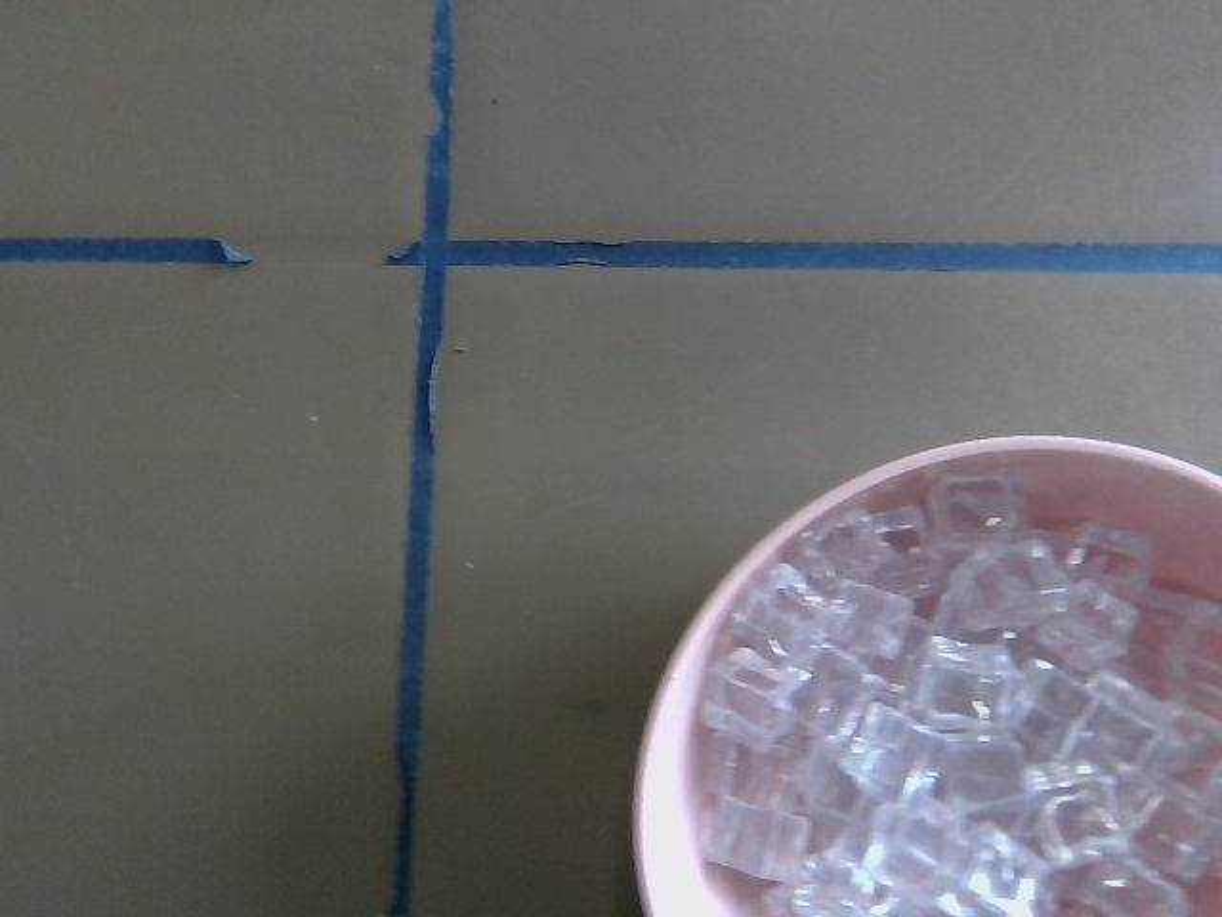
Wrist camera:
Width across the ice near column 965, row 679, please.
About 2.8 cm
